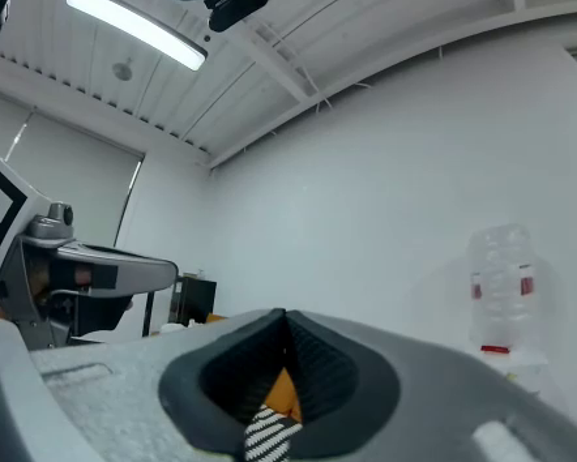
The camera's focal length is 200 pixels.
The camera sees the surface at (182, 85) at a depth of 1.67 m.
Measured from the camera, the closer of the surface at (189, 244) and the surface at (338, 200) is the surface at (338, 200).
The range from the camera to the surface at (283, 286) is 1.58 m.
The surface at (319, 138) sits 1.71 m from the camera.
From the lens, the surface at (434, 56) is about 1.04 m away.
